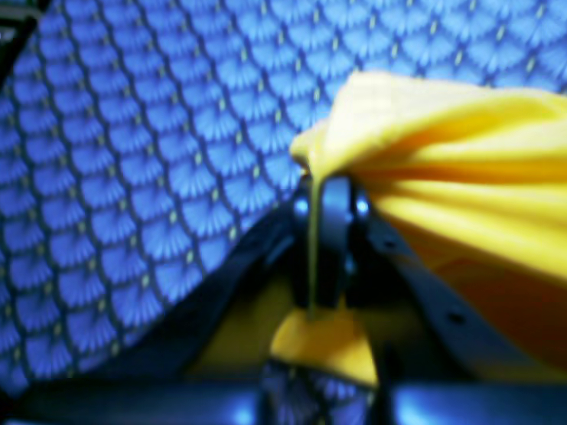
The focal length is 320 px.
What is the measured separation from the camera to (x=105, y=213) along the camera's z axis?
21.4cm

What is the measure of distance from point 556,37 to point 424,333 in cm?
21.3

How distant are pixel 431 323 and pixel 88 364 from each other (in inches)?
7.72

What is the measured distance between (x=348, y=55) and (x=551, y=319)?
181 mm

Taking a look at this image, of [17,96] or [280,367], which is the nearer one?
[280,367]

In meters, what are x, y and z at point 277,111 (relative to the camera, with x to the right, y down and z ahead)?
(-0.003, -0.064, 0.205)

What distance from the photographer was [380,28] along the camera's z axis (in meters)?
0.20

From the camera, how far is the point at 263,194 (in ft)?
0.63

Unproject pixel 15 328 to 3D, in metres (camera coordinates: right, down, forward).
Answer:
(-0.157, 0.069, 0.207)

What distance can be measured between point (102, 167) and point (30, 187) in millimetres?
55

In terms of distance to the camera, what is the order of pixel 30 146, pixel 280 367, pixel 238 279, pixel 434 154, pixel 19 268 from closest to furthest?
pixel 238 279, pixel 434 154, pixel 280 367, pixel 19 268, pixel 30 146

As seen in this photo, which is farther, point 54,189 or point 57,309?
point 54,189

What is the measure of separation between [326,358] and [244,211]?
0.303 ft

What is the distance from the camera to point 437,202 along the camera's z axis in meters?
0.12

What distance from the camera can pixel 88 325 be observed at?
0.639 ft

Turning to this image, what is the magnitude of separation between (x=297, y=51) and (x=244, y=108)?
0.173 ft

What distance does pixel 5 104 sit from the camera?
0.27 metres

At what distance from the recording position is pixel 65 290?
0.20m

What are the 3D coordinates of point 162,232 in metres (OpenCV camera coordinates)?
(-0.071, 0.012, 0.200)

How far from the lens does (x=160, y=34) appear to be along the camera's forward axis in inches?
9.74

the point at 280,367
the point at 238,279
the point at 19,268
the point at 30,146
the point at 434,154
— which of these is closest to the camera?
the point at 238,279

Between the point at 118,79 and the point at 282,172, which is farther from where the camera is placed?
the point at 118,79

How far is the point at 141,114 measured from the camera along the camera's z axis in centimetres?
23.0
